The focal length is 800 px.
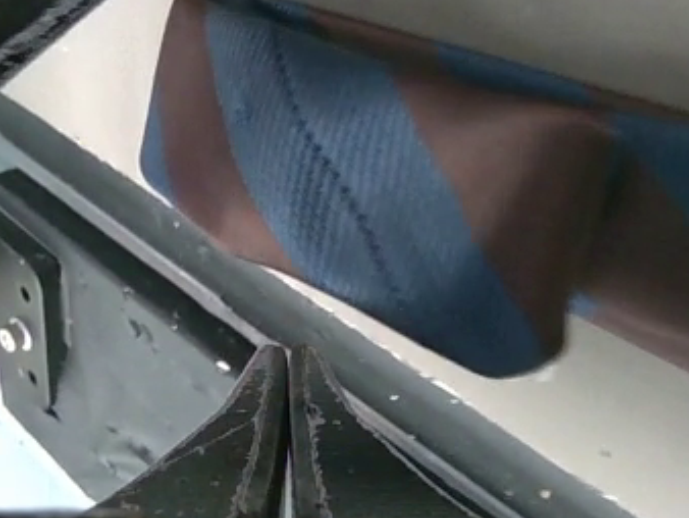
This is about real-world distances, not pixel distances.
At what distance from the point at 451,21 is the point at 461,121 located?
0.047m

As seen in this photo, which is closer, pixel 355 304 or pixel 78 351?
pixel 355 304

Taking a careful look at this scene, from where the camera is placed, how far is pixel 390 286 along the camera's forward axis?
108mm

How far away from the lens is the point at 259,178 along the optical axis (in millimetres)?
118

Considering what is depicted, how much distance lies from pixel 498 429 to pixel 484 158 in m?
0.099

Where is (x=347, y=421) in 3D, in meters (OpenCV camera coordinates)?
(0.000, 0.021, 0.104)

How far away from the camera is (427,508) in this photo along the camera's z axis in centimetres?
7.6

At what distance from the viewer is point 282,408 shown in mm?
108

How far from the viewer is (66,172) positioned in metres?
0.262

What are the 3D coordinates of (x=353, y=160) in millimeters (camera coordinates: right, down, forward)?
(1, -13, 106)

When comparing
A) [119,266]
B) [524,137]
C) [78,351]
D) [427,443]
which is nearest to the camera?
[524,137]

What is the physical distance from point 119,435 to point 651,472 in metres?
0.190

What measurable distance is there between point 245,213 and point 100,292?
0.152 meters

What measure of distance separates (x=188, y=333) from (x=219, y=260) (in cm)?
2.4

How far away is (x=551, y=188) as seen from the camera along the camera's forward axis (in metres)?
0.102

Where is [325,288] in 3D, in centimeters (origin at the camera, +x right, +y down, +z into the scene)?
(-0.3, 0.4, 11.5)

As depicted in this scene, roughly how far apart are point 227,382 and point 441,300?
13.5 cm

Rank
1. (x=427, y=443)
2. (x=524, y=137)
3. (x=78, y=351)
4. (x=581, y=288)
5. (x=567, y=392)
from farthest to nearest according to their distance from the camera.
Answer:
(x=78, y=351)
(x=427, y=443)
(x=567, y=392)
(x=581, y=288)
(x=524, y=137)

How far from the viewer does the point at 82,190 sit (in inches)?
10.30

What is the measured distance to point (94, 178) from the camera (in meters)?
0.252

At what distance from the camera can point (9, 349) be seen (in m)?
0.305

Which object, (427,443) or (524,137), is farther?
(427,443)

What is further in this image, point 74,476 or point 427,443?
point 74,476
